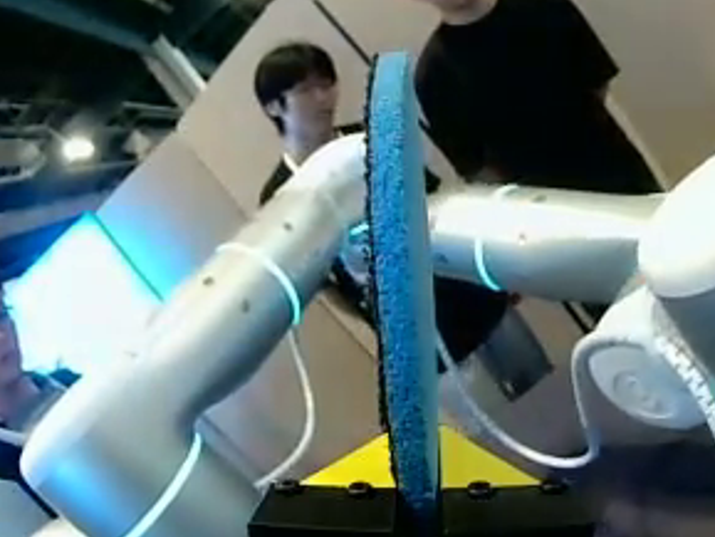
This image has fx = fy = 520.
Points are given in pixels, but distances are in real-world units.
Distance (the spot at pixel [194, 528], the spot at pixel [632, 147]): 1.30 m
the spot at pixel [595, 80] camera range: 1.10 m
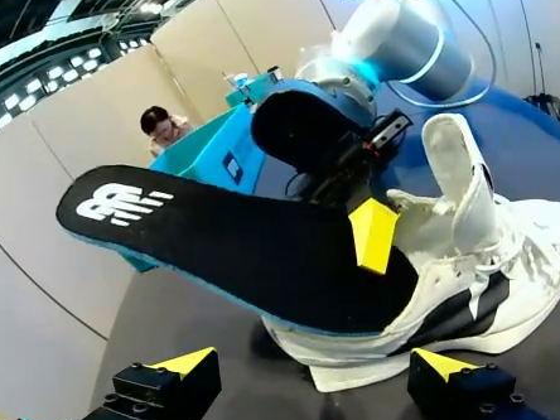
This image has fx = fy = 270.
Distance (the spot at pixel [379, 276], the spot at pixel [170, 48]): 2.91 m
the spot at pixel [439, 297] camera range: 0.12 m
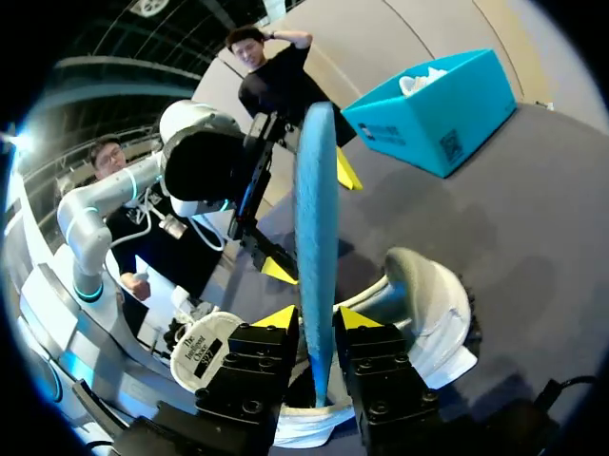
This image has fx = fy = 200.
Distance (the spot at pixel [245, 355], the spot at pixel [259, 313]): 0.34 m
the spot at pixel [435, 187] camera range: 0.27 m
